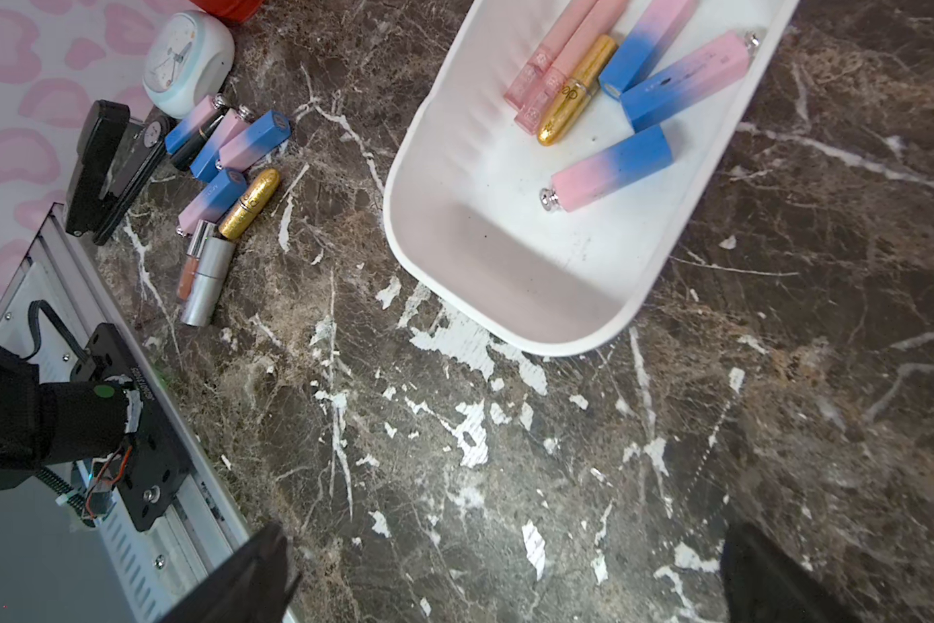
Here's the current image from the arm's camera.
please estimate depth for the storage box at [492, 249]
[1] 62.8 cm
[2] 30.9 cm
2

How far apart sideways are the gripper tips and the storage box, and in what direction?
0.9 cm to the left

